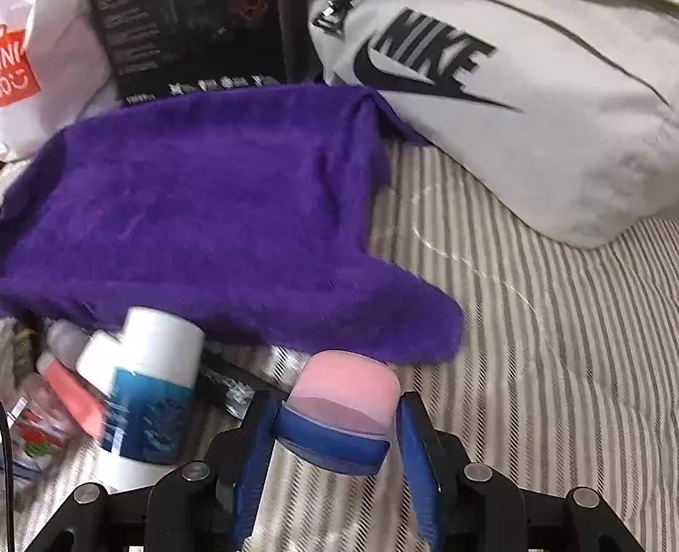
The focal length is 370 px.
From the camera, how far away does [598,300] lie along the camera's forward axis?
18.3 cm

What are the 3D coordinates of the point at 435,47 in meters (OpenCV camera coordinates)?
(0.060, -0.145, 0.196)

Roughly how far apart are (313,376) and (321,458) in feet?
0.085

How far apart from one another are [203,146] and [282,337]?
0.203 metres

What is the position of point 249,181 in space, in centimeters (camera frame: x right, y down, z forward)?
(-6.2, -6.6, 24.7)

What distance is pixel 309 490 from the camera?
0.437 feet

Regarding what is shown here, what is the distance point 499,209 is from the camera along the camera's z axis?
0.754 feet

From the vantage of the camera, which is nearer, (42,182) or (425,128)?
(425,128)

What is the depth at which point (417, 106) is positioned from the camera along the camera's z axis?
232 millimetres

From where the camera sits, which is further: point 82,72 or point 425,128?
point 82,72

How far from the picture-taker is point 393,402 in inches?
4.38

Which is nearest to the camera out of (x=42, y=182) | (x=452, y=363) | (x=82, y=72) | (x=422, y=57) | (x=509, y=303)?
(x=452, y=363)

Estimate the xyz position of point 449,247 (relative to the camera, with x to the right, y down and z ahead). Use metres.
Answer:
(0.064, -0.017, 0.210)

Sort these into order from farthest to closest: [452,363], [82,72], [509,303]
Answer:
[82,72] > [509,303] > [452,363]

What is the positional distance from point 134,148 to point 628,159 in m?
0.376

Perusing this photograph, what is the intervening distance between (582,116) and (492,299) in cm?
11.0

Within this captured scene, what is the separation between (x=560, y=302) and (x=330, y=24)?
0.274 m

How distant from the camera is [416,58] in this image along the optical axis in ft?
0.690

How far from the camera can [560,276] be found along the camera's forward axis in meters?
0.195

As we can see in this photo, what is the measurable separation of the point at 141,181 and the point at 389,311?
23.1 cm

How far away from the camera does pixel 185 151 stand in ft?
0.921

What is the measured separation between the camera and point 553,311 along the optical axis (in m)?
0.180

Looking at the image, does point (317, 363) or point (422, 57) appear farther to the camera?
point (422, 57)
